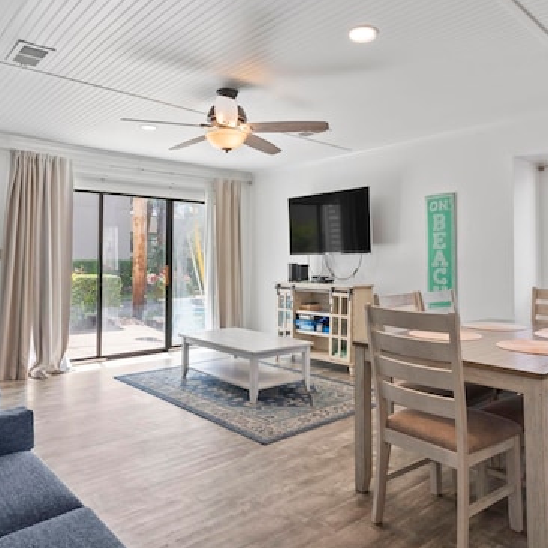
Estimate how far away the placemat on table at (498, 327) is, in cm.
301.2
